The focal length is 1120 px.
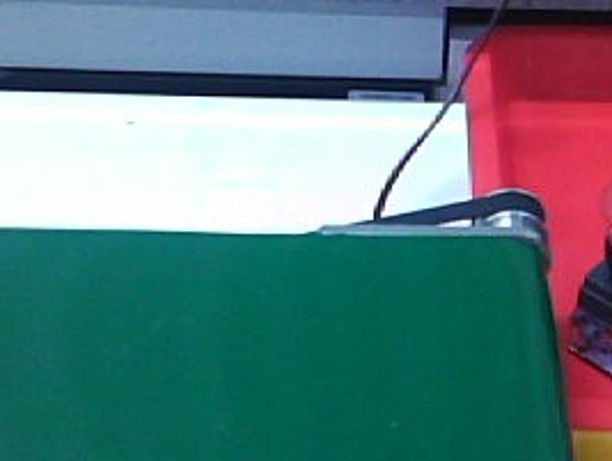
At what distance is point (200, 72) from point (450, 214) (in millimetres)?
226

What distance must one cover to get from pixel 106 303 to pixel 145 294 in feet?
0.041

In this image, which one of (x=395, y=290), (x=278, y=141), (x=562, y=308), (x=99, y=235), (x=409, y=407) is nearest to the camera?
(x=409, y=407)

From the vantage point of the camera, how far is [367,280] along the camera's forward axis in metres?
0.367

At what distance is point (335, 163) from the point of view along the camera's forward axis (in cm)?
53.6

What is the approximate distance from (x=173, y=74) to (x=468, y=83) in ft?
0.508

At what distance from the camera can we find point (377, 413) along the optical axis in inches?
12.79

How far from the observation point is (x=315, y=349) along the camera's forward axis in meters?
0.346

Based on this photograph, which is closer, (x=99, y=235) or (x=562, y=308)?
(x=99, y=235)

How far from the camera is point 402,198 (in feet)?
1.681

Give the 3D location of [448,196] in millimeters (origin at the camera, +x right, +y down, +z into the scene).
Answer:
(65, -16, 511)

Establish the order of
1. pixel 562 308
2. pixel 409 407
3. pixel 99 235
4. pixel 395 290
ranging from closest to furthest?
pixel 409 407, pixel 395 290, pixel 99 235, pixel 562 308

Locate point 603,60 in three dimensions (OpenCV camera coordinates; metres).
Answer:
(0.146, -0.083, 0.545)

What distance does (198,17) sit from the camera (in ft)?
1.835

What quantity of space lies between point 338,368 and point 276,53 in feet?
0.877

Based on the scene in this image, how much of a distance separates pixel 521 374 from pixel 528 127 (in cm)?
23.8

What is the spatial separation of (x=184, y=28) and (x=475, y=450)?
1.043ft

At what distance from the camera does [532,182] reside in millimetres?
515

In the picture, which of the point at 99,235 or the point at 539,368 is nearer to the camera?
the point at 539,368

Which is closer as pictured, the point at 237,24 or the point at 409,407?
the point at 409,407

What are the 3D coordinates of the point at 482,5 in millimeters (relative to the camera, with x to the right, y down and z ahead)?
(83, -105, 525)

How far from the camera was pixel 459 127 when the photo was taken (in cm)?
55.0

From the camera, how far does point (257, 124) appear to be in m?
0.560
